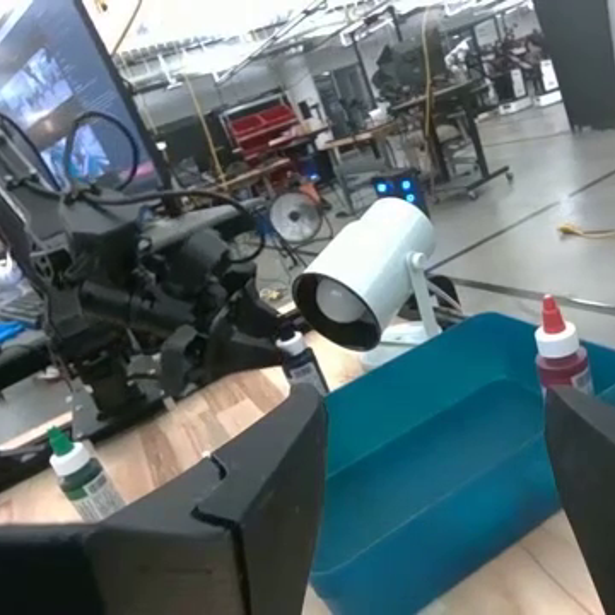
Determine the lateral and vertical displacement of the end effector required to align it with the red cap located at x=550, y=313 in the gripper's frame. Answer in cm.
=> Right by 10.1cm and down by 7.8cm
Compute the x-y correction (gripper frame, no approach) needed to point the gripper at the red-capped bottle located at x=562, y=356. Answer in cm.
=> Right by 10.9cm and down by 10.4cm
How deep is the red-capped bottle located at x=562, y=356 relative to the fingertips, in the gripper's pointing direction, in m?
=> 0.244m
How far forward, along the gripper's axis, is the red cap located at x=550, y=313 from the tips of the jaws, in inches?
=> 10.0in
